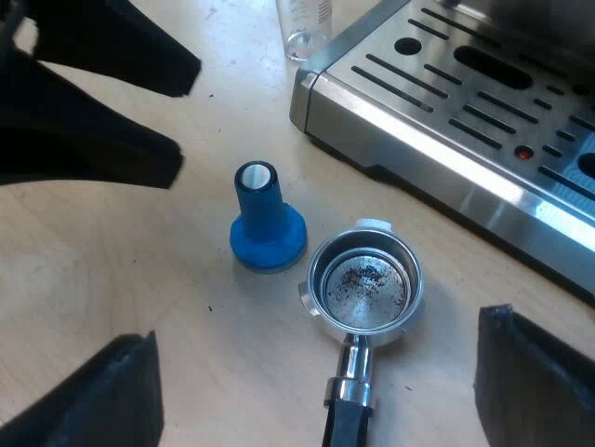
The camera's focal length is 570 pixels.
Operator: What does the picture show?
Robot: A portafilter with a few coffee grounds and a blue tamper-like tool sit on a wooden surface beside a metal espresso machine, with dark gripper fingers at the left.
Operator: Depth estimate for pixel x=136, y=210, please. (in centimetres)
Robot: Around 40.8 centimetres
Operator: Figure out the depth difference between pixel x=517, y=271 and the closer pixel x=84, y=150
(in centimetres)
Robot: Around 13.8 centimetres
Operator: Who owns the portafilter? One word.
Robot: Unknown; the photo can't tell.
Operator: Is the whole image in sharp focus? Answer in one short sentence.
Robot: No, the dark shapes nearest the camera are blurry, while the items on the table are fairly clear.
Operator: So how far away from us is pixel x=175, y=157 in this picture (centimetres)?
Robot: Around 23.1 centimetres
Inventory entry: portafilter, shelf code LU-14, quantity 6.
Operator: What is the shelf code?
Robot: Shelf code LU-14
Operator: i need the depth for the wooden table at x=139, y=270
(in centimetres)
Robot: Around 38.0 centimetres
